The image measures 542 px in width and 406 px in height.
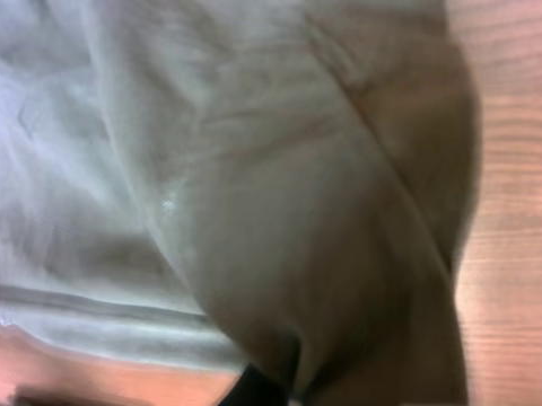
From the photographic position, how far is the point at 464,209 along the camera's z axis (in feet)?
0.709

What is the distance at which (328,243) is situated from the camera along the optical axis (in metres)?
0.248

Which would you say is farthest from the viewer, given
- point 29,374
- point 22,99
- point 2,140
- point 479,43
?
point 29,374

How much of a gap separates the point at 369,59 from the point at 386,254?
0.124 m

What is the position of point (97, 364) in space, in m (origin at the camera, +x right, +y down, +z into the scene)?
(-0.208, 0.196, 0.460)

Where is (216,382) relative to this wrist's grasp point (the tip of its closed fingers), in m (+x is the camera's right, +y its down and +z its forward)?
(-0.066, 0.158, 0.303)

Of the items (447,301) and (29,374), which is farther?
(29,374)

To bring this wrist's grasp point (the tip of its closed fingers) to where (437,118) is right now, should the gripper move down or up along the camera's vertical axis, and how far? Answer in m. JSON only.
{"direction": "up", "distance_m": 0.081}

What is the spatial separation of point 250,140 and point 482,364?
24.7 cm

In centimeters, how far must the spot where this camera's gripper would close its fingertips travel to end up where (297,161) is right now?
14.9

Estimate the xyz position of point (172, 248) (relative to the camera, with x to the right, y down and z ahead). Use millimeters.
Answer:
(-77, 36, 295)

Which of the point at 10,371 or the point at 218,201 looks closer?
the point at 218,201

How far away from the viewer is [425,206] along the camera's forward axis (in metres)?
0.224

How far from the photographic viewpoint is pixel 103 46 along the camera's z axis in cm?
23.6

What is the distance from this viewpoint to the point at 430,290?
0.810 ft

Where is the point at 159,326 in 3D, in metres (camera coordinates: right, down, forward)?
(-0.105, 0.118, 0.360)

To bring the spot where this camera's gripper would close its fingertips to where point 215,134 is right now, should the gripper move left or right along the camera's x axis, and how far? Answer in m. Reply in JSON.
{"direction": "left", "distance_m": 0.043}

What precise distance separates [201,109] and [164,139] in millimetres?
37

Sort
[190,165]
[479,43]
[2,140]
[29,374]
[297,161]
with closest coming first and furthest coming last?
1. [479,43]
2. [297,161]
3. [190,165]
4. [2,140]
5. [29,374]

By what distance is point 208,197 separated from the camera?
26.4cm

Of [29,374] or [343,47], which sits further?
[29,374]

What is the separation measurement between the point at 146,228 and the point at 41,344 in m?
0.302

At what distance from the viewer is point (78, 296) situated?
1.232 ft

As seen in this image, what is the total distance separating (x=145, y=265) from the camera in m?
0.325

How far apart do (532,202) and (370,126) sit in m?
0.104

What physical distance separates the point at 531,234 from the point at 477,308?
70 mm

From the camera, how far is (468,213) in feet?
0.712
